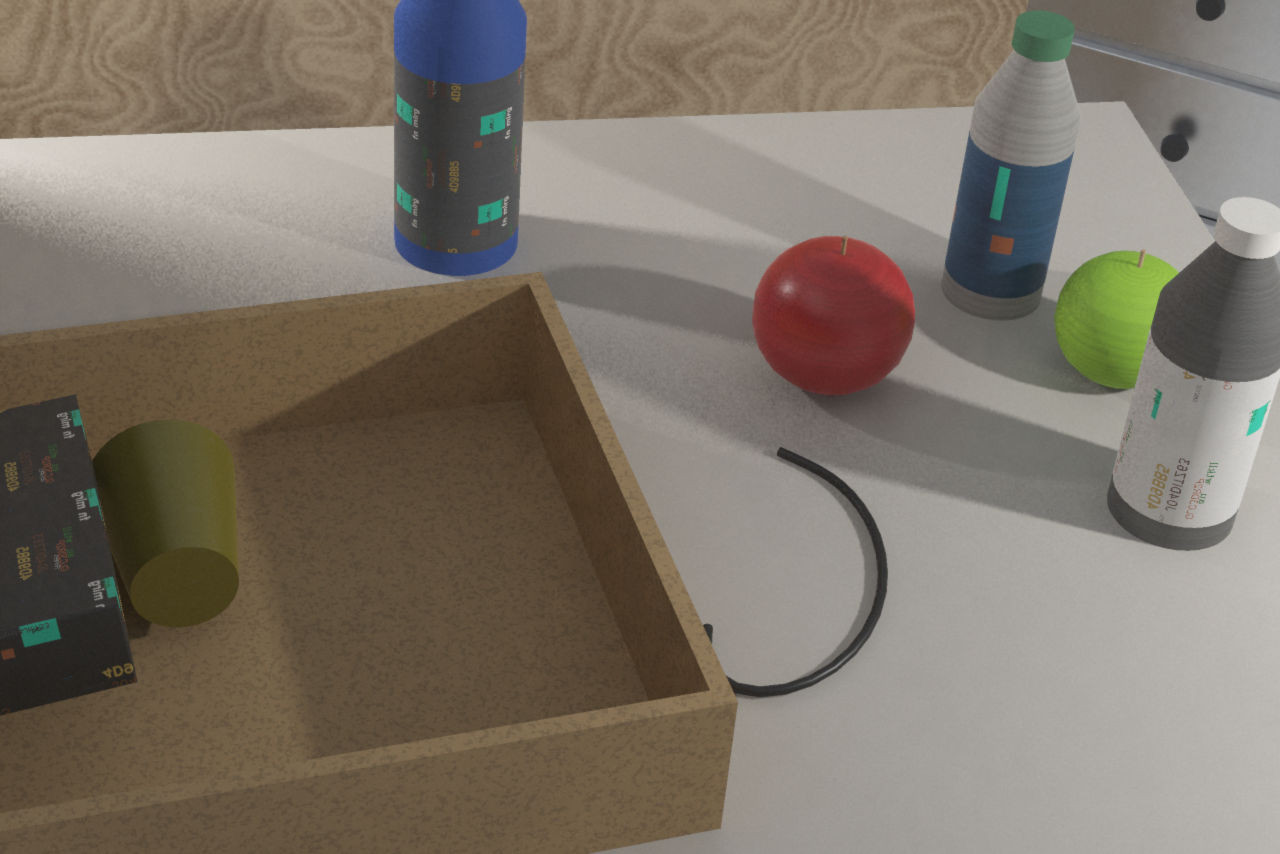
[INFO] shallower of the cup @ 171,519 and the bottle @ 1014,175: cup
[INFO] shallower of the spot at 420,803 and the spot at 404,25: spot at 420,803
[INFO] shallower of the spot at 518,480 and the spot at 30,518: spot at 30,518
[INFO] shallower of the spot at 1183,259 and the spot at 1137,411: spot at 1137,411
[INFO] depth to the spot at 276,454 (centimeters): 110
